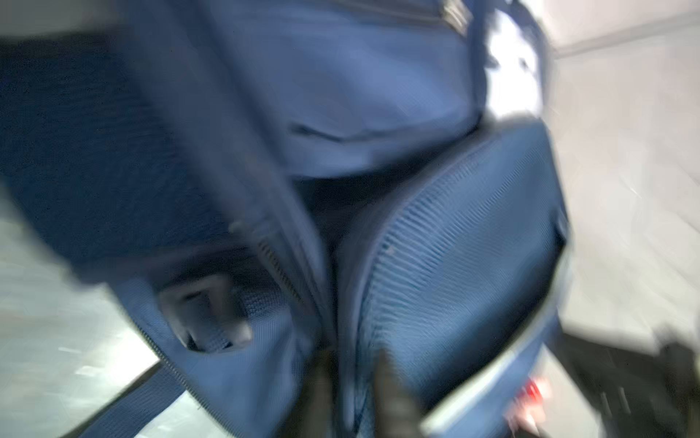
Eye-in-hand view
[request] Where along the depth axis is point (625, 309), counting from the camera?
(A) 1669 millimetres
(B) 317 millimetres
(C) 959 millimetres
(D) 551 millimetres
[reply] (D)
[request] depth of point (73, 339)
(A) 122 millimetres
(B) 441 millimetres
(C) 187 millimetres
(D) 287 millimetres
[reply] (A)
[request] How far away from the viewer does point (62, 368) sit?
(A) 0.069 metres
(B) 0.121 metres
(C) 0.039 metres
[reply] (B)
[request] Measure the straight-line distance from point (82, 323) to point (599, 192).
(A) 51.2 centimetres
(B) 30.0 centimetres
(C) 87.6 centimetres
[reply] (C)
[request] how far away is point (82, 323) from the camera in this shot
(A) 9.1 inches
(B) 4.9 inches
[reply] (B)
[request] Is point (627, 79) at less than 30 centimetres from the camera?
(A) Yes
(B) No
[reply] (B)
